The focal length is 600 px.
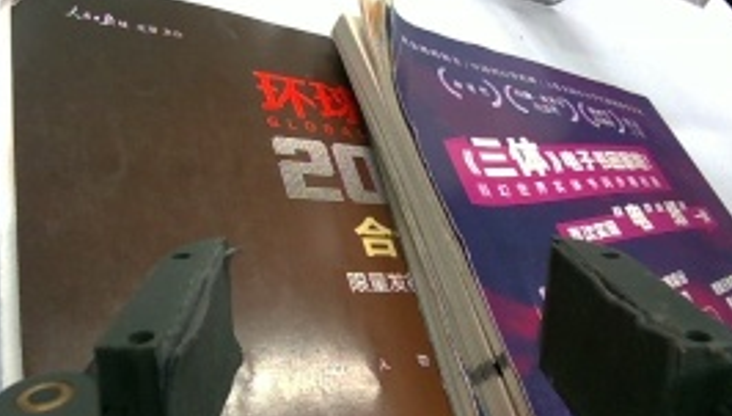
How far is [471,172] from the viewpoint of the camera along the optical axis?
0.601 feet

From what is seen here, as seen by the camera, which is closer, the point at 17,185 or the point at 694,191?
the point at 17,185

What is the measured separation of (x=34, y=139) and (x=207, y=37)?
71 millimetres

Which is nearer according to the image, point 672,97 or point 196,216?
point 196,216

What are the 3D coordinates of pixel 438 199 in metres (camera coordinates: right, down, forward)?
(0.019, -0.002, 0.163)

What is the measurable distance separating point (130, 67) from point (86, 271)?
67 millimetres

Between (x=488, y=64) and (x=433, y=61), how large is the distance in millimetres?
33

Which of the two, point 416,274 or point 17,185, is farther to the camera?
point 416,274

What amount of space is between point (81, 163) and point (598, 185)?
17.2 cm

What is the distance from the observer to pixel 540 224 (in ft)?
0.613

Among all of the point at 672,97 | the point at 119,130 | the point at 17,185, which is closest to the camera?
the point at 17,185

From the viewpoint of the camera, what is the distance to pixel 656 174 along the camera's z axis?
9.91 inches

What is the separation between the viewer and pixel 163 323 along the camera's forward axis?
6.8cm

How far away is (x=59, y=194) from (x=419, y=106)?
107mm

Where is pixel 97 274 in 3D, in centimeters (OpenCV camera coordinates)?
(-5.7, 1.4, 12.4)

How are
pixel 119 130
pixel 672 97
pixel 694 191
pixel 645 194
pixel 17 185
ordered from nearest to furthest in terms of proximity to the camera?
pixel 17 185 → pixel 119 130 → pixel 645 194 → pixel 694 191 → pixel 672 97

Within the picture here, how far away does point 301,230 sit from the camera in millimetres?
160

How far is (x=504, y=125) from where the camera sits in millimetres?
212

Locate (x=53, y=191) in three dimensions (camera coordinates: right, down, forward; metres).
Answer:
(-0.070, -0.004, 0.131)

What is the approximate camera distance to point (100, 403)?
6.2 centimetres

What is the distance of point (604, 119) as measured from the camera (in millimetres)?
259

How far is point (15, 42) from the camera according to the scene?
0.150 meters

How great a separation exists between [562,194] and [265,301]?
11.3 centimetres
